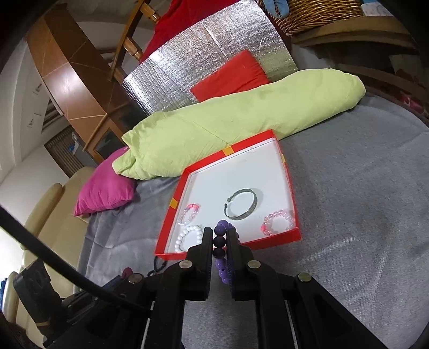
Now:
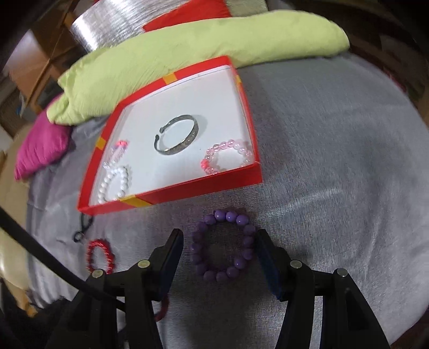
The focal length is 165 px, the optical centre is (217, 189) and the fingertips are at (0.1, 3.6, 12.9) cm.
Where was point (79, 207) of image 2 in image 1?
[156, 252]
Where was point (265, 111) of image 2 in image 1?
[304, 183]
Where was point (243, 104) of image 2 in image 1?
[287, 179]
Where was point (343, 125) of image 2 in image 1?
[363, 182]
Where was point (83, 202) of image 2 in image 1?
[159, 249]
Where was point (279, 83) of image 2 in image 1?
[314, 152]
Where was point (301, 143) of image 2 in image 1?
[329, 207]
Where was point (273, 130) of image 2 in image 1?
[309, 198]
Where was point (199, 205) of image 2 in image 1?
[259, 255]
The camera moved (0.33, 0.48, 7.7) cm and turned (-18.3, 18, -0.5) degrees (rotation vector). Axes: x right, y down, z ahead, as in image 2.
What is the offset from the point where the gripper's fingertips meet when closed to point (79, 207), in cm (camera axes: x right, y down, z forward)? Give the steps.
Match in image 1: (156, 252)
Lens distortion: too large to triangulate
Depth: about 18.8 cm
Right of the camera: about -21.3 cm
Down from the camera: about 2.8 cm
Offset = (right, down, depth) - fingertips = (-21.3, 2.8, 18.8) - (0.1, 3.6, 12.9) = (-21.4, -0.8, 5.9) cm
Between the fingers? no
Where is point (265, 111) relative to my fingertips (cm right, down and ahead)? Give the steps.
Match in image 1: (304, 183)
Lens distortion: too large to triangulate
Depth: about 17.8 cm
Right of the camera: about 5.8 cm
Down from the camera: about -9.4 cm
Offset = (right, down, depth) - fingertips = (5.8, -9.4, 17.8) - (0.1, 3.6, 12.9) = (5.7, -13.0, 4.9) cm
Between the fingers? no
